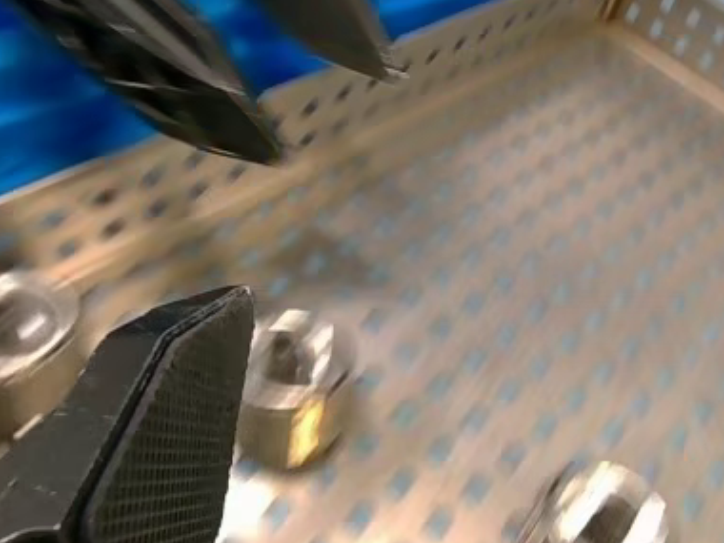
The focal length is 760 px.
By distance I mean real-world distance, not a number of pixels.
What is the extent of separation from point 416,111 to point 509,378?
114 millimetres

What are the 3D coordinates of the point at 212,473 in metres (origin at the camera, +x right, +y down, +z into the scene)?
(-0.017, 0.023, 0.088)

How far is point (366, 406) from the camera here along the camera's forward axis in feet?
0.697

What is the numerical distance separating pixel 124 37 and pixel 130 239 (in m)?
0.075

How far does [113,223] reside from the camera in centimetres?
22.6

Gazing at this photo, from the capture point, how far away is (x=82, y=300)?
0.207m

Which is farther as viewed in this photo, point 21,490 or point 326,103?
point 326,103

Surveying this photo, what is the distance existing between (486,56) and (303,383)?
0.166m

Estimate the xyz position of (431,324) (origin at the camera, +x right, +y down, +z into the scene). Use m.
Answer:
(0.022, 0.016, 0.234)

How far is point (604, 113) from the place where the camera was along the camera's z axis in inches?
12.07

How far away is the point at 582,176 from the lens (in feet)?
0.925

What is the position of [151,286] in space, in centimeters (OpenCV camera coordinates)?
(-5.8, 0.4, 21.7)

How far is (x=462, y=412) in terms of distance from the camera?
0.711ft

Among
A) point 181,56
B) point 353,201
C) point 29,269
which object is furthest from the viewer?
point 353,201

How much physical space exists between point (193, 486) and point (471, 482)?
0.134 m

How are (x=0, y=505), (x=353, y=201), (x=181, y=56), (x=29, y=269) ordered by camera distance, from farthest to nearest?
(x=353, y=201)
(x=29, y=269)
(x=181, y=56)
(x=0, y=505)

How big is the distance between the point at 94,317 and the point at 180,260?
1.22 inches

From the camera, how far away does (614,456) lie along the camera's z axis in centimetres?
21.3

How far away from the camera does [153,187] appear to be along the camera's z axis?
0.229m

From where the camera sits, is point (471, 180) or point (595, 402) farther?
point (471, 180)

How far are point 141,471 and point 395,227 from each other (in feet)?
0.624

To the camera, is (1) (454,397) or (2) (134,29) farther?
(1) (454,397)

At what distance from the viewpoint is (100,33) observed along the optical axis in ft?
0.565
